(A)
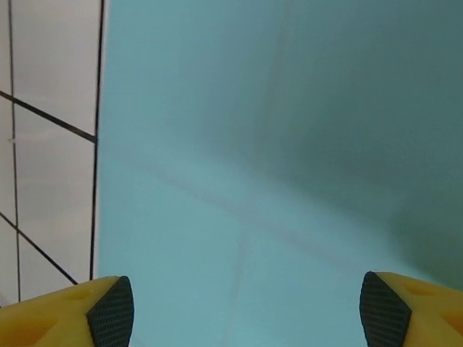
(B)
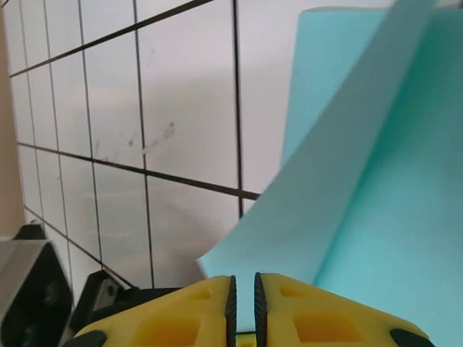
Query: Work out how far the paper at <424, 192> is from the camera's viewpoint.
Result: 4.6 inches
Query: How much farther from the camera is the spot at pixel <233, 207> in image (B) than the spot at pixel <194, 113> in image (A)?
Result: 2.0 inches
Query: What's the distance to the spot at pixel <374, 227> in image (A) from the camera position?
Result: 4.2 inches
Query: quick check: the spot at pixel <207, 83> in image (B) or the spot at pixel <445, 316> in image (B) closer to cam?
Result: the spot at pixel <445, 316> in image (B)
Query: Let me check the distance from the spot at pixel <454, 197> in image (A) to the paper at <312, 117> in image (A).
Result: 1.8 inches
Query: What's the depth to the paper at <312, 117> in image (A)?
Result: 4.5 inches
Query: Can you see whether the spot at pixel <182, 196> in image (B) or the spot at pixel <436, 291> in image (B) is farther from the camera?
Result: the spot at pixel <182, 196> in image (B)
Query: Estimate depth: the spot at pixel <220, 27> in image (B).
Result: 7.1 inches
